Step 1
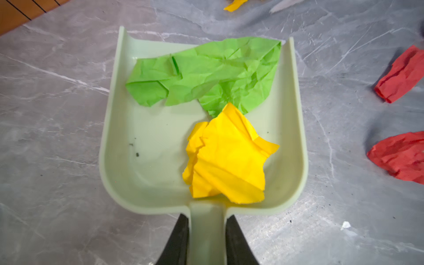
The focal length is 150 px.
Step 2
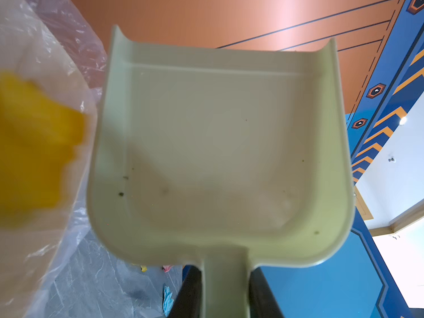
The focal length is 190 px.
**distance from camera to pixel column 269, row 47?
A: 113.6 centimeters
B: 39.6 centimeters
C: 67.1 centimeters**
B

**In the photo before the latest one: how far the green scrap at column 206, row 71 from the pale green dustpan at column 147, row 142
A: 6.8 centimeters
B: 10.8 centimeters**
A

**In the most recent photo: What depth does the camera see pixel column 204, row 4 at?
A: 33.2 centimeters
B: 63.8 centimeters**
A

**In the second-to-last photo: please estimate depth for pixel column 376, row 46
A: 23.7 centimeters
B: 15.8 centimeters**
A

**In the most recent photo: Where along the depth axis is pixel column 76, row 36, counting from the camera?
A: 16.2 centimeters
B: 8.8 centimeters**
A

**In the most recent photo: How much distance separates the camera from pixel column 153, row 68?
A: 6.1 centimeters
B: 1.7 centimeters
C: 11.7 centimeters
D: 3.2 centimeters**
C

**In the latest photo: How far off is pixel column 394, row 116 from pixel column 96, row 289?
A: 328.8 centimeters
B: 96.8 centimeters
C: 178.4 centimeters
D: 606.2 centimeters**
B

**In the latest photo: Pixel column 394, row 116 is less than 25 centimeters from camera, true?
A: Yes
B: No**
B

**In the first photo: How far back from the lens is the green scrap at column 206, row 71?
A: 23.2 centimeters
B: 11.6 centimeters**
B

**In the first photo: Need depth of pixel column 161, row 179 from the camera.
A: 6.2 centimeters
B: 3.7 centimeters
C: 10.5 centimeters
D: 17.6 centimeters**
C

